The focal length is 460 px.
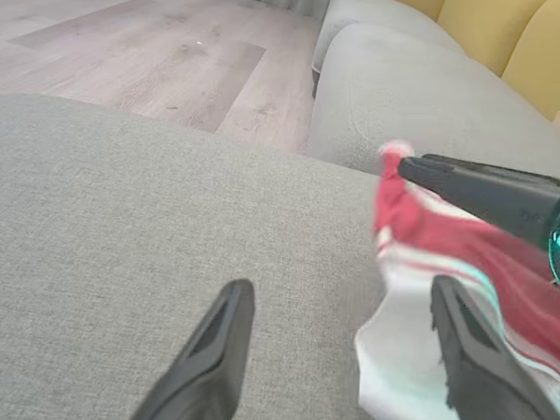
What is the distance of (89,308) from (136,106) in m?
1.266

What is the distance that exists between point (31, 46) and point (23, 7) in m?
0.459

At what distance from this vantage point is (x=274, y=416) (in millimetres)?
203

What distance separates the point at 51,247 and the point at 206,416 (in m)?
0.227

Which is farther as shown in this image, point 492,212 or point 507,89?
point 507,89

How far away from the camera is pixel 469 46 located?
190.5 cm

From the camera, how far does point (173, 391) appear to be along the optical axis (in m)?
0.074

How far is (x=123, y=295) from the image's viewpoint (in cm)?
24.8

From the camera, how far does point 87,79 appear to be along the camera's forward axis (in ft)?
4.900

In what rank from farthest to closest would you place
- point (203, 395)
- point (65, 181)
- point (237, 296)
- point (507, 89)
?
1. point (507, 89)
2. point (65, 181)
3. point (237, 296)
4. point (203, 395)

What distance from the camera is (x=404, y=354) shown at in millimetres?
203

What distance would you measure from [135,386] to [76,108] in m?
0.331

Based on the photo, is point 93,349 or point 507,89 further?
point 507,89

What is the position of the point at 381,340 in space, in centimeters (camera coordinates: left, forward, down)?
(-4.8, 20.6, 6.1)

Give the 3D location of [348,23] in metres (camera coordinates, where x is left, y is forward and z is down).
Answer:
(-0.254, 1.713, -0.679)

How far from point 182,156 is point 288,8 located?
139.59 inches

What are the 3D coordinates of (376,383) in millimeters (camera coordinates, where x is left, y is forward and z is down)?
(-44, 199, 79)

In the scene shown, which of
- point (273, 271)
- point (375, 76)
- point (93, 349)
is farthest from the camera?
point (375, 76)

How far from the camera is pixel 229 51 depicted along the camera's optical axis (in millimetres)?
2166

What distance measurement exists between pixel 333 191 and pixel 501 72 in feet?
4.989

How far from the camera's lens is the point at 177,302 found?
0.819 feet

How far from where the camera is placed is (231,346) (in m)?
0.085

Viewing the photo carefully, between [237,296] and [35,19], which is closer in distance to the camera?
[237,296]
